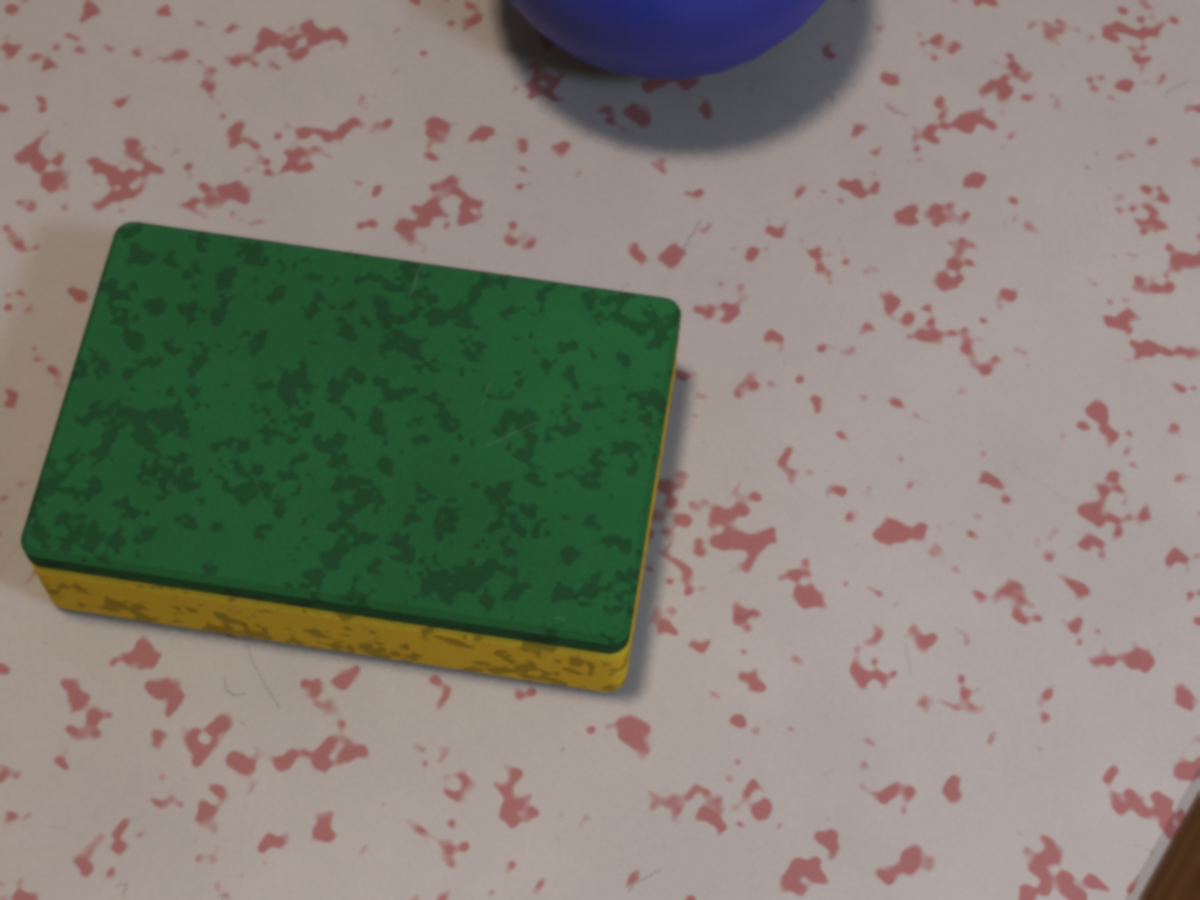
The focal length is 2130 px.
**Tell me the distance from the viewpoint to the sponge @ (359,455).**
around 34.4 centimeters

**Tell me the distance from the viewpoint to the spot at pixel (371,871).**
around 33.8 centimeters

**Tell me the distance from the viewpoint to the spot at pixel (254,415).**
around 34.7 centimeters

